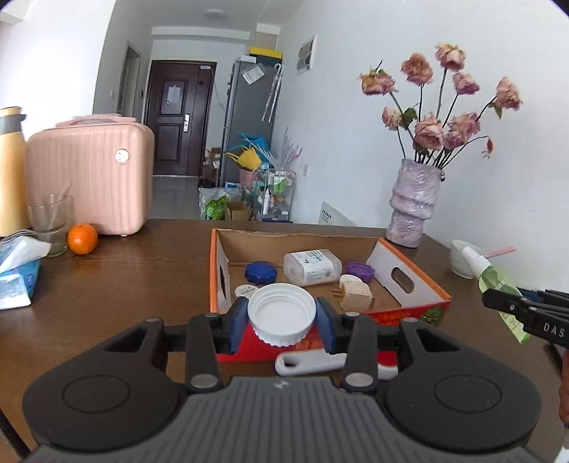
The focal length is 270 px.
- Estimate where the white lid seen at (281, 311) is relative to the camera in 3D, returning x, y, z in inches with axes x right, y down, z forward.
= (0.0, 1.5, 5.4)
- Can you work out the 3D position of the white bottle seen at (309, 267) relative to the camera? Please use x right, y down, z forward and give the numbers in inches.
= (1.6, 1.8, 16.5)
